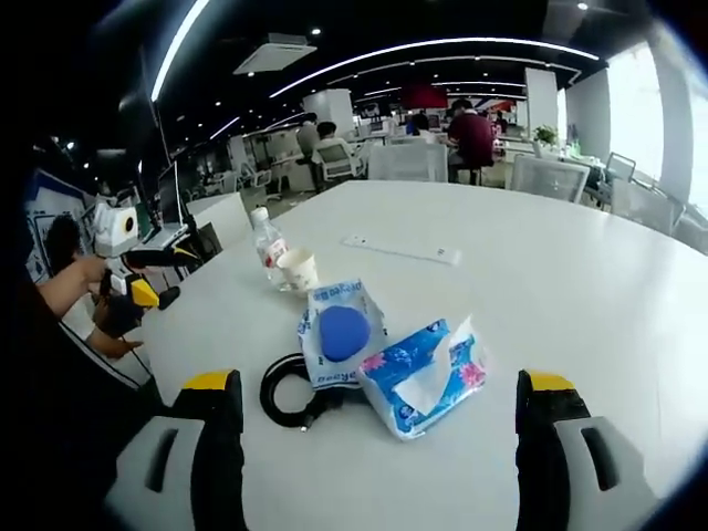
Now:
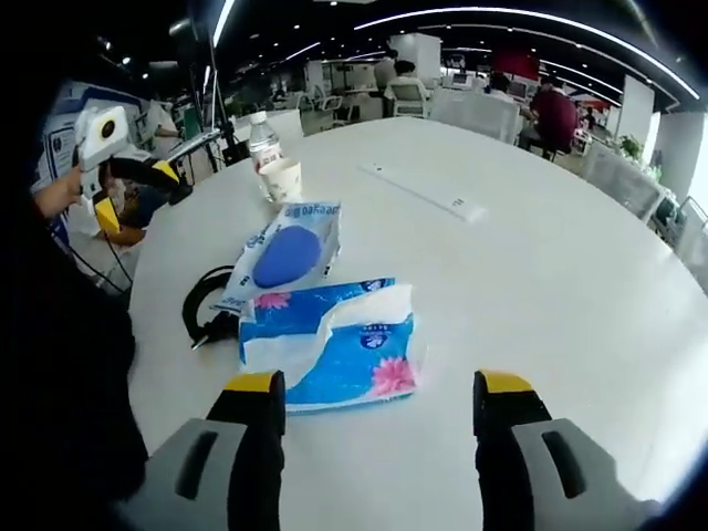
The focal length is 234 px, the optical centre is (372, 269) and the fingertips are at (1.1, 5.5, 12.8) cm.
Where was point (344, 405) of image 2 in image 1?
[454, 404]
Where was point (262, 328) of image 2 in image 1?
[381, 381]
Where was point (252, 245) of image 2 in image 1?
[303, 331]
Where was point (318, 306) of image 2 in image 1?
[402, 355]
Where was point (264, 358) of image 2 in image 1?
[413, 391]
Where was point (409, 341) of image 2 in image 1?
[471, 349]
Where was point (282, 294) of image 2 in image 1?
[377, 355]
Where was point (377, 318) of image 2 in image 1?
[460, 340]
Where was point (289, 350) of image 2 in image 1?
[421, 381]
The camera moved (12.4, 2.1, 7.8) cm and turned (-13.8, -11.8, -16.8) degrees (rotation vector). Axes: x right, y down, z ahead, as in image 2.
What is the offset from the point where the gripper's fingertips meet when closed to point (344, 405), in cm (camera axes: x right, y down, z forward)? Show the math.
Same point in image 1: (454, 404)
Lens distortion: too large to triangulate
Depth by eye ≈ 16.6 cm
Right of the camera ≈ -2.3 cm
Down from the camera ≈ 11.1 cm
From the fingertips = (right, down, depth) − fingertips = (-2.3, 11.1, 16.6) − (1.1, 5.5, 12.8) = (-3.4, 5.6, 3.8) cm
Between the fingers? no
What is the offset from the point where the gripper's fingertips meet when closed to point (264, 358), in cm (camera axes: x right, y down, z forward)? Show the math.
Same point in image 1: (413, 391)
Lens distortion: too large to triangulate
Depth by eye ≈ 13.6 cm
Right of the camera ≈ -7.2 cm
Down from the camera ≈ 6.0 cm
From the fingertips = (right, down, depth) − fingertips = (-7.2, 6.0, 13.6) − (1.1, 5.5, 12.8) = (-8.3, 0.5, 0.8) cm
Between the fingers? no
